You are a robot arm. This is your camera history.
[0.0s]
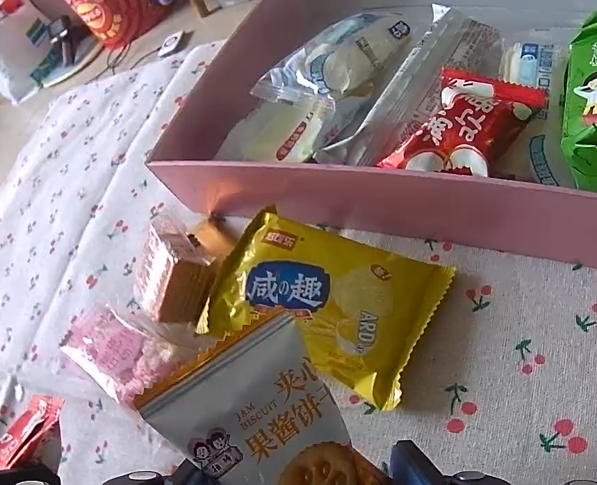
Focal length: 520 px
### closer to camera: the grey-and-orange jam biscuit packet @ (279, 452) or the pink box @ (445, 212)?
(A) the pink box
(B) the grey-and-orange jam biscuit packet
B

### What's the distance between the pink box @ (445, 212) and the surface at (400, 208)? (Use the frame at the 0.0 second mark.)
2.0 cm

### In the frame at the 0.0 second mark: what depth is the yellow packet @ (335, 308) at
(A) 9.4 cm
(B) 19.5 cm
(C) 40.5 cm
B

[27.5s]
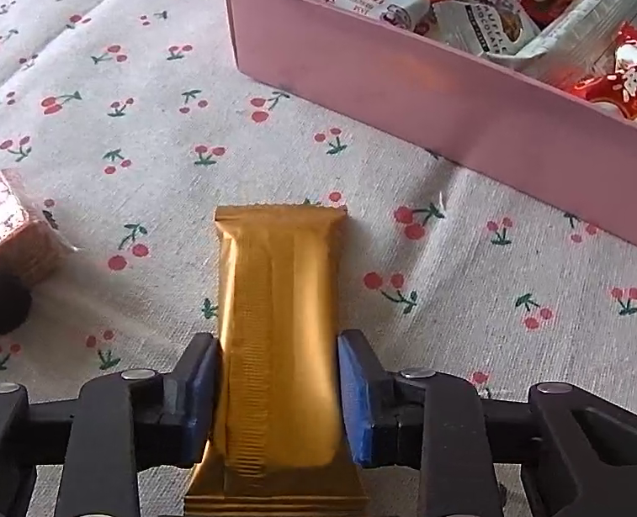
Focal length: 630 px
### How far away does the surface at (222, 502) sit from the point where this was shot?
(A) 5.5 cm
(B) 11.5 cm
B

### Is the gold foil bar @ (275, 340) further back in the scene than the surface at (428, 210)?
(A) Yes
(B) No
B

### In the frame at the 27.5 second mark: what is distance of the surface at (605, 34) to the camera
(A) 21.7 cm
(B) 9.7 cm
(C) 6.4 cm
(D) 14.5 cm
A

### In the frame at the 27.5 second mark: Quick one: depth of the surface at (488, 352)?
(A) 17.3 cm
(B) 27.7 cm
A

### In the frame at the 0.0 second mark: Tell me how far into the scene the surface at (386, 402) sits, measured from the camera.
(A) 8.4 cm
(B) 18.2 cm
B

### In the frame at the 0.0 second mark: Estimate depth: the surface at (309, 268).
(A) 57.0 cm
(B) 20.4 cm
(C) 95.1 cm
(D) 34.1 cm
B

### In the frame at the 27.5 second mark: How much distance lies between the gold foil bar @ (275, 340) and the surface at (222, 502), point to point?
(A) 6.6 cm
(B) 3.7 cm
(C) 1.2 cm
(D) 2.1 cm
B

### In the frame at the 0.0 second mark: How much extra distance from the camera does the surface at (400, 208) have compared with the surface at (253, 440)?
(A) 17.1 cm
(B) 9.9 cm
B

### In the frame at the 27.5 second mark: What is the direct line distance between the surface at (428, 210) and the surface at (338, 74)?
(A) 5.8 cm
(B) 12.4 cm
A

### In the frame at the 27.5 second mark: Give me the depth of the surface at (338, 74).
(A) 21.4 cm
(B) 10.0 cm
A

